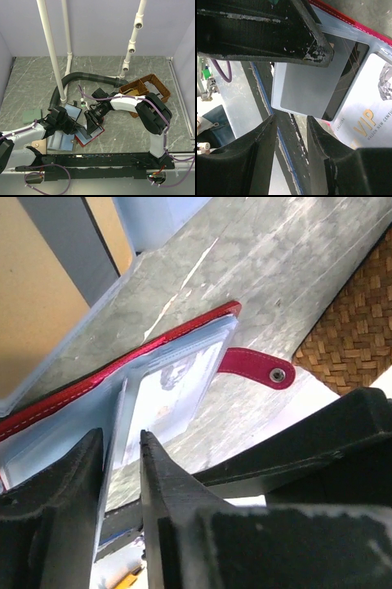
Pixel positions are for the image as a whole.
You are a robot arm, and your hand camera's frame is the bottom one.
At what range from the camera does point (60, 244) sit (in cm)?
7.4

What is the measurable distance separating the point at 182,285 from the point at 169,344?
2.8 cm

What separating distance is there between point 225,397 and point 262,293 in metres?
0.128

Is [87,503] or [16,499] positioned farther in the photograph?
[87,503]

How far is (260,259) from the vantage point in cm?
18.8

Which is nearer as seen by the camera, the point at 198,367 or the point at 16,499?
the point at 16,499

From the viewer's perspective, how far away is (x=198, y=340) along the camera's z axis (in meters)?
0.172

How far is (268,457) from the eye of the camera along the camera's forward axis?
0.173 metres

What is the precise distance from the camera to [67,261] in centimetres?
7.8

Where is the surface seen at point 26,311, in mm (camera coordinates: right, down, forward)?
(-39, -19, 77)

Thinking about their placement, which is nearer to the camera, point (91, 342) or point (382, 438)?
point (91, 342)

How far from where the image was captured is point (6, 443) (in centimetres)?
11.6

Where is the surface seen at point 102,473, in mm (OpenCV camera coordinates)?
(-37, 31, 134)

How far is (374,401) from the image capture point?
6.01 inches

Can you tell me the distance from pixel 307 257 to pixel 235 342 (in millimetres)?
68

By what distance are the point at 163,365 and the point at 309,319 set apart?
0.772ft

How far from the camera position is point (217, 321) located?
18.5 centimetres
